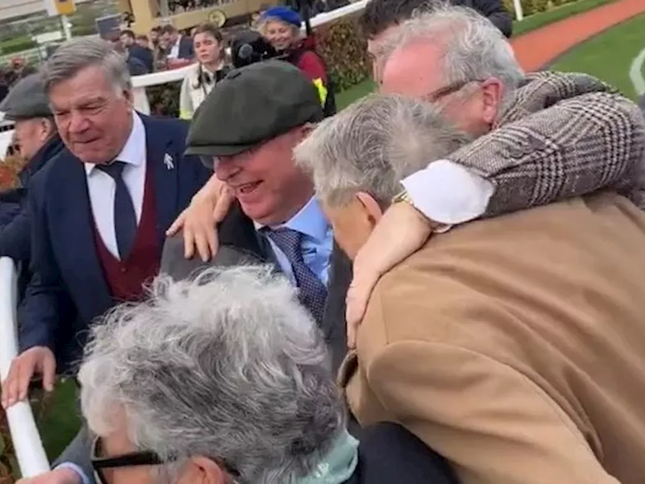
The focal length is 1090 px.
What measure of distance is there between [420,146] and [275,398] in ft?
2.11

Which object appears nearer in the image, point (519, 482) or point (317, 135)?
point (519, 482)

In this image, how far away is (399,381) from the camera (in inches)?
71.5

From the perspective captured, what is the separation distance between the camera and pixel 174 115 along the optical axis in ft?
39.6

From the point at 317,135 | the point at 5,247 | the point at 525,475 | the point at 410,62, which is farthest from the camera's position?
the point at 5,247

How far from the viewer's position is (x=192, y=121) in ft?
10.2

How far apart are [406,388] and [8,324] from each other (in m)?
2.14

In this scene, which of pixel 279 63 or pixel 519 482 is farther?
pixel 279 63

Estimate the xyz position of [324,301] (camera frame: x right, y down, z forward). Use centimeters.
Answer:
(1, 17, 307)

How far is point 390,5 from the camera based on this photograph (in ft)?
12.2

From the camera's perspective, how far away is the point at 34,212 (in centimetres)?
401

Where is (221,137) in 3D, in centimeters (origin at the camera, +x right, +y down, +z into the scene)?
(-28, -29, 300)

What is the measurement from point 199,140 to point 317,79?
13.6 feet

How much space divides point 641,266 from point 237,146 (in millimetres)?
1313

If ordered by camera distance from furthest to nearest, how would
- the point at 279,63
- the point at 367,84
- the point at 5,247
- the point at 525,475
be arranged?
the point at 367,84 → the point at 5,247 → the point at 279,63 → the point at 525,475

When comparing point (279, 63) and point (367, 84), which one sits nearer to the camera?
point (279, 63)

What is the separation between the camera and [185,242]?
122 inches

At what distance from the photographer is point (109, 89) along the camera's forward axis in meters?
4.03

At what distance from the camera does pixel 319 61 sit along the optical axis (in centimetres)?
787

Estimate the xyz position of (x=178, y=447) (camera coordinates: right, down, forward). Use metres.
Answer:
(-0.23, 0.33, 1.76)

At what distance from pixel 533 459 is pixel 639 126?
34.3 inches

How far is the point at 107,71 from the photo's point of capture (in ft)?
13.3

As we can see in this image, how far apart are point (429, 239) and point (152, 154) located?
7.25 feet
